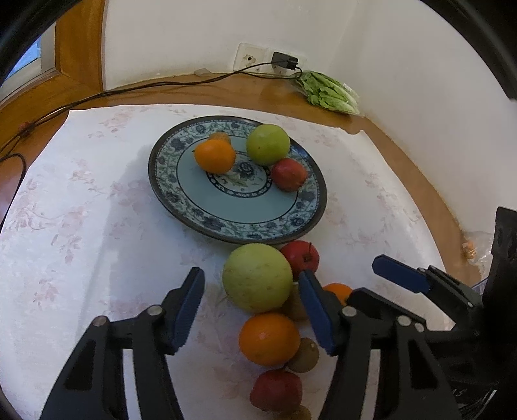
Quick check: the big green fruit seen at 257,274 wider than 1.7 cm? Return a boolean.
True
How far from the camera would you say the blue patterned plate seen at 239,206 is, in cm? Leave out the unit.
16.9
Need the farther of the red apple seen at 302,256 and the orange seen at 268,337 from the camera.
red apple
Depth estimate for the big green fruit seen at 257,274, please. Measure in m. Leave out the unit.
0.103
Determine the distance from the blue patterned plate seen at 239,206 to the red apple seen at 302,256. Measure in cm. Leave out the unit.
6.9
